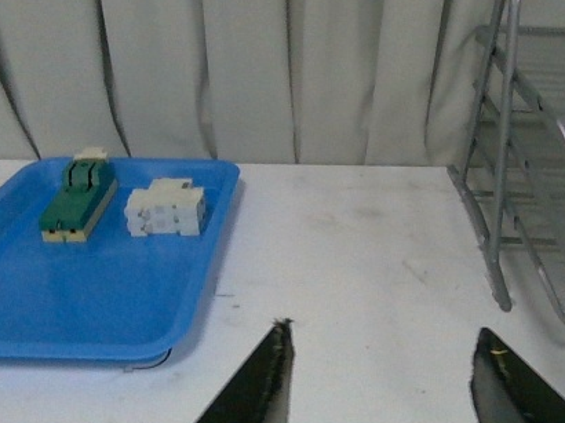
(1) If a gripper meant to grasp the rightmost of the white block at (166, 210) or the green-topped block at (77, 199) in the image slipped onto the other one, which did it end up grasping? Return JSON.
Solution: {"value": "the green-topped block"}
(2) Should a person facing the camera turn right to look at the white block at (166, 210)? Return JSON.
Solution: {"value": "yes"}
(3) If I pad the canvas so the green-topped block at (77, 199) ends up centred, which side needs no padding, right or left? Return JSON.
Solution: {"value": "right"}
